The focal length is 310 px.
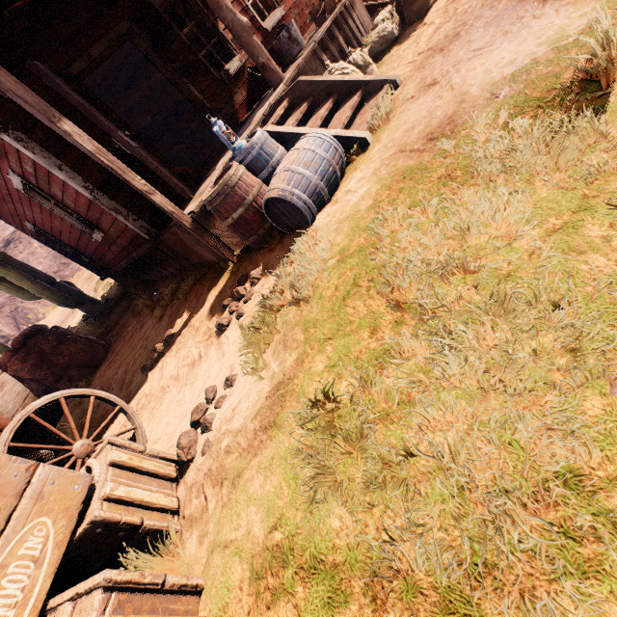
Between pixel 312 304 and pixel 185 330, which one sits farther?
pixel 185 330

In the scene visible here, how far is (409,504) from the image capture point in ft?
3.97

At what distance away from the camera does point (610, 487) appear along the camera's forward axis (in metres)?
1.08

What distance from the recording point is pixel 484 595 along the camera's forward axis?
3.37 ft

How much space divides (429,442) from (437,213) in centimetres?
148

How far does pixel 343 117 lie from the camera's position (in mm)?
4090

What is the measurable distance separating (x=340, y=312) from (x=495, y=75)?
253 centimetres

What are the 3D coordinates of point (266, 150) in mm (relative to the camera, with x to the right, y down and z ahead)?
(-503, -1892, 3703)

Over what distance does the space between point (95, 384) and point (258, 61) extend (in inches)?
258

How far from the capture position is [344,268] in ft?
7.43

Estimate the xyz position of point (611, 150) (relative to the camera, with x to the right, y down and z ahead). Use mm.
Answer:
(1654, -860, 1683)

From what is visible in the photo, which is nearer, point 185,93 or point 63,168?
point 63,168

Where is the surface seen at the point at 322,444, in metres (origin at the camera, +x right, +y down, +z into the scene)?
(0.07, 0.65, 1.48)

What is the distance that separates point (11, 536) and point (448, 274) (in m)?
2.60

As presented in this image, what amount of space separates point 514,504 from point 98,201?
6219 millimetres

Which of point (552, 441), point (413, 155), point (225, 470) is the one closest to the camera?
point (552, 441)

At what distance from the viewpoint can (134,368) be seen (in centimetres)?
504

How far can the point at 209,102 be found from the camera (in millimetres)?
6230

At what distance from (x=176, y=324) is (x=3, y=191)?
6.14 m

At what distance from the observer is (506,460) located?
4.06 ft

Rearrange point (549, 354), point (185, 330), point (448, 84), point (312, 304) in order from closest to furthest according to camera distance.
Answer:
point (549, 354), point (312, 304), point (448, 84), point (185, 330)

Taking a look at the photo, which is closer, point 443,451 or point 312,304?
point 443,451

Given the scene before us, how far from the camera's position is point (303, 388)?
1.91 m
